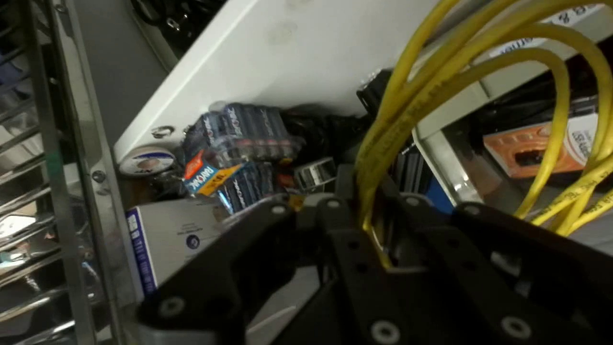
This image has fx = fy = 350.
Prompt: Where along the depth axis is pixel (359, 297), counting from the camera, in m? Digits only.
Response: 0.073

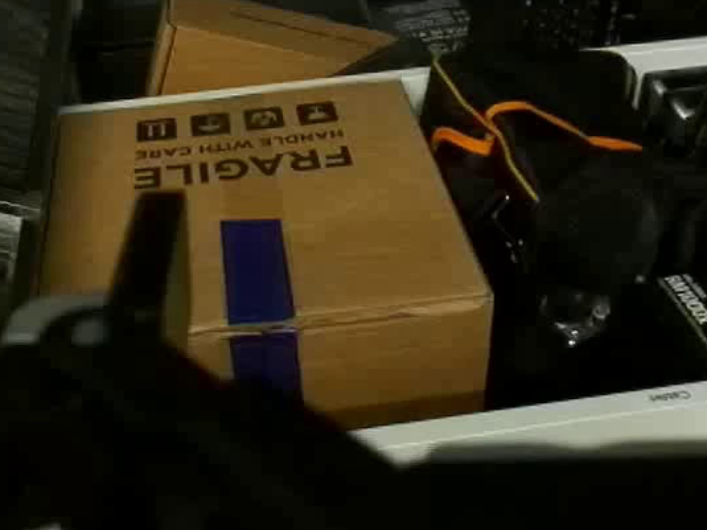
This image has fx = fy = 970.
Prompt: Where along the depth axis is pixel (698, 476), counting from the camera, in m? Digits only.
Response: 0.096

